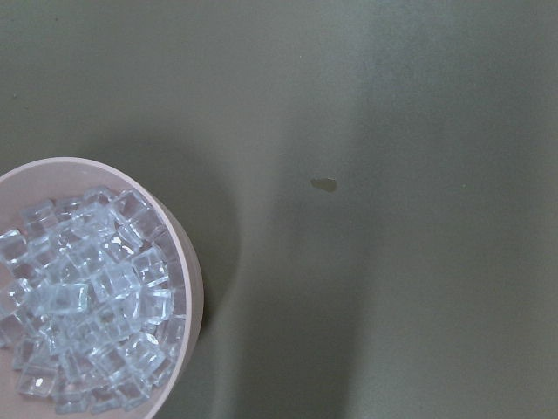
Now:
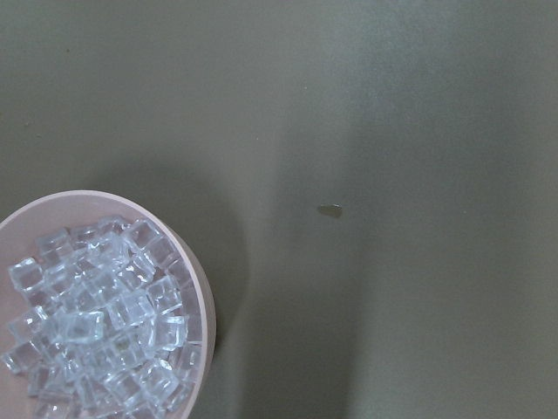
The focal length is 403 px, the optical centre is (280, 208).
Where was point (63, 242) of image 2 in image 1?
[47, 213]
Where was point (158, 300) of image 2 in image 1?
[144, 273]
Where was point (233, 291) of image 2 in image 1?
[223, 266]
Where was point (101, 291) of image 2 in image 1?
[86, 263]
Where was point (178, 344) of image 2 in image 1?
[164, 317]
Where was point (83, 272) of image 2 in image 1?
[68, 244]
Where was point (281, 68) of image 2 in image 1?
[275, 37]
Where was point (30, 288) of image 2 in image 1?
[14, 260]
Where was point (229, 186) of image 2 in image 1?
[221, 159]
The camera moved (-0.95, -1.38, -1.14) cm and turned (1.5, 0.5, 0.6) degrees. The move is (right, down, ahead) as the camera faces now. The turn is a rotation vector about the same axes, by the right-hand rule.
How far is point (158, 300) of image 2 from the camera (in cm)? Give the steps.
Same point in image 1: (144, 273)
Lens distortion: small
Corrected for the turn = (144, 273) rotated by (-1.5, -0.5, -0.6) degrees = (140, 286)
Shift in x = 140 - 158 = -18 px
Pixels from centre = 140 - 280 = -140 px
Depth = (focal length × move right - pixels from centre × move ahead) / shift = (403 × (-0.95) - (-140) × (-1.14)) / (-18) = (-382.85 - 159.6) / (-18) = -542.45 / (-18) = 30.1 cm
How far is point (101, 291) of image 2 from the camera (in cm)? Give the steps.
Same point in image 1: (86, 263)
Lens distortion: small
Corrected for the turn = (86, 263) rotated by (-1.5, -0.5, -0.6) degrees = (82, 276)
Shift in x = 82 - 101 = -19 px
Pixels from centre = 82 - 280 = -198 px
Depth = (focal length × move right - pixels from centre × move ahead) / shift = (403 × (-0.95) - (-198) × (-1.14)) / (-19) = (-382.85 - 225.72) / (-19) = -608.57 / (-19) = 32.0 cm
